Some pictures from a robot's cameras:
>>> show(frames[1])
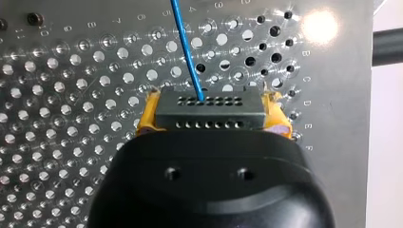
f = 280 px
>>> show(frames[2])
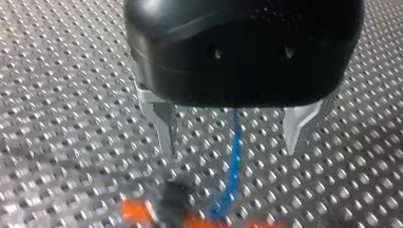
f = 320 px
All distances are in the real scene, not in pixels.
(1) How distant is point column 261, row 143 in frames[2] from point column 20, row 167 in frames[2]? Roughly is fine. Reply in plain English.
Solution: Close to 20 cm.
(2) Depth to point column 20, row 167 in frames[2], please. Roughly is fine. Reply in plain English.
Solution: Approximately 25 cm.
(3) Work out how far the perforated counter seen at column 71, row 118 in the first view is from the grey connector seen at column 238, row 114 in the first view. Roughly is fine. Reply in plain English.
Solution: Best guess: 18 cm.
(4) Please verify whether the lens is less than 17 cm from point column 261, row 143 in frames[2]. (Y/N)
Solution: N.
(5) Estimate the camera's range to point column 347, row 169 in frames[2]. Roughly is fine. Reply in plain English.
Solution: 28 cm or so.
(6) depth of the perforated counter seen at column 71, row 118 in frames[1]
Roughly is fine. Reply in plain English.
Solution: 25 cm.
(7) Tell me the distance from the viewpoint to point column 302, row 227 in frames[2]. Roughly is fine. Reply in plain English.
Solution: Looks like 23 cm.
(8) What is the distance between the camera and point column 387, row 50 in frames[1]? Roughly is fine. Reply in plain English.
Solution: Roughly 24 cm.
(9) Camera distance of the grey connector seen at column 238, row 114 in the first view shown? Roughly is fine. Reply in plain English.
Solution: The depth is 12 cm.
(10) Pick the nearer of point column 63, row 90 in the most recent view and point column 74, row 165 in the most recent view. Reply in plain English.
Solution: That's point column 74, row 165 in the most recent view.
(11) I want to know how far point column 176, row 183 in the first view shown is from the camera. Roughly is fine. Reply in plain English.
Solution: Estimated at 7 cm.
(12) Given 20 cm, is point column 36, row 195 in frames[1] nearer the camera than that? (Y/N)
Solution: N.
